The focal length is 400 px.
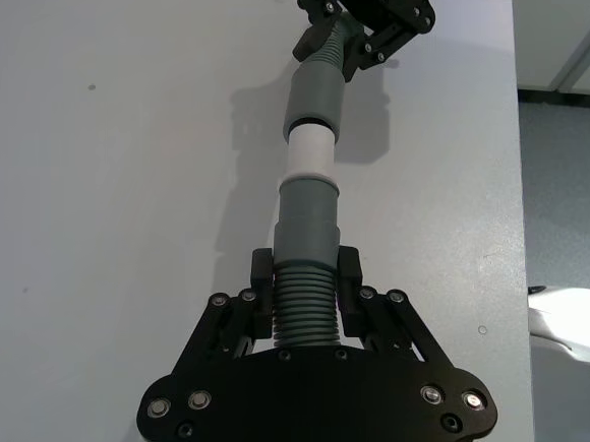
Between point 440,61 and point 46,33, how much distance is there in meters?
0.316

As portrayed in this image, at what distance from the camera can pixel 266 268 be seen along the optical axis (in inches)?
6.08

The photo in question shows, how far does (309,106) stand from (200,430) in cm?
13.7

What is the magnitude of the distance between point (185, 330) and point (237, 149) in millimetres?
120

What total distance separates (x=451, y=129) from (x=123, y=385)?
0.248 meters

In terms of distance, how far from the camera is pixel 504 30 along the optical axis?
0.305 metres

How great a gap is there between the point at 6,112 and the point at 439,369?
12.49 inches

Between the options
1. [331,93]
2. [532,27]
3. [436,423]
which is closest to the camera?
[436,423]

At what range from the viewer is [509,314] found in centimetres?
20.4

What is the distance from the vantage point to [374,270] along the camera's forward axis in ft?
0.740

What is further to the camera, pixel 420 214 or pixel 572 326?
pixel 572 326

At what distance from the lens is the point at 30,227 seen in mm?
236

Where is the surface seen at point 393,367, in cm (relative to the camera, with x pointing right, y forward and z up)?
(2.8, 11.4, -4.1)

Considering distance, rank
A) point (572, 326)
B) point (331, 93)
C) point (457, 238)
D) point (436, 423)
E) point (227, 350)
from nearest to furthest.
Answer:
point (436, 423)
point (227, 350)
point (331, 93)
point (457, 238)
point (572, 326)

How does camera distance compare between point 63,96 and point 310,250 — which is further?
point 63,96

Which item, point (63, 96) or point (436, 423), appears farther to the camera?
point (63, 96)

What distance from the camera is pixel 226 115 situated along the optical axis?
0.280 metres

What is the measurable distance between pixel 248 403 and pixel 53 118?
0.265 m

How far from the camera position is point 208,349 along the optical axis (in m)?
0.127

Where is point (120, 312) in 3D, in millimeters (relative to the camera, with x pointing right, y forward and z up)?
(-94, 215, -49)

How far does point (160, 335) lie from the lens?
210 millimetres

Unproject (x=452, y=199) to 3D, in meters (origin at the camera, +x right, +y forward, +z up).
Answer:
(0.096, 0.244, 0.013)

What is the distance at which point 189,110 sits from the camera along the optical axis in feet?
0.932
